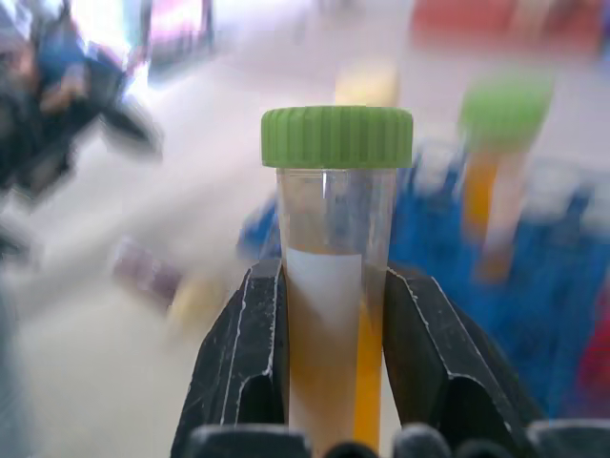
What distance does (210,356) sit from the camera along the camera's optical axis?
0.202 feet

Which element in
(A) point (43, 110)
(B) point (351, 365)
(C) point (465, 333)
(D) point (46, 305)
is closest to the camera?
(C) point (465, 333)

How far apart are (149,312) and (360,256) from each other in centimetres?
24.5

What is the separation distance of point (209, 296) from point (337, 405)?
19.8 cm

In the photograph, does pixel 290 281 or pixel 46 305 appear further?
pixel 46 305

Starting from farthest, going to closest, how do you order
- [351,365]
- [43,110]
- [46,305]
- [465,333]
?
[46,305] > [43,110] > [351,365] > [465,333]

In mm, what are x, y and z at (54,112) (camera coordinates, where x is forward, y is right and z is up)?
(200, -133, 64)

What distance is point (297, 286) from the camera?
0.08 metres

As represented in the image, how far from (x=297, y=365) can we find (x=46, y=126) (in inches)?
7.82

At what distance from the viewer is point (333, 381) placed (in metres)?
0.08

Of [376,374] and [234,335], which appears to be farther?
[376,374]

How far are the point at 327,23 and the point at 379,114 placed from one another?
2.721 feet

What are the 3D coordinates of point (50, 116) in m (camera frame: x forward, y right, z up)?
(0.199, -0.136, 0.061)

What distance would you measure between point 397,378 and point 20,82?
22.6 centimetres

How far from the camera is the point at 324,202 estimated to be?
0.07 m

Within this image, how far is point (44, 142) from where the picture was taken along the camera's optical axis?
20.0 centimetres

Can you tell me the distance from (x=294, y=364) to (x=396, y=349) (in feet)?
0.07

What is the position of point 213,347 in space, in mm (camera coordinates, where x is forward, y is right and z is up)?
(63, -15, -20)

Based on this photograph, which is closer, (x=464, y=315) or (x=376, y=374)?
(x=464, y=315)

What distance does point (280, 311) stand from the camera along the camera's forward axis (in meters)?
0.07

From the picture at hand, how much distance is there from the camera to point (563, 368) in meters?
0.16

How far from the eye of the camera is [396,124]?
0.07m

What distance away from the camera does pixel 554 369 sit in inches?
6.32
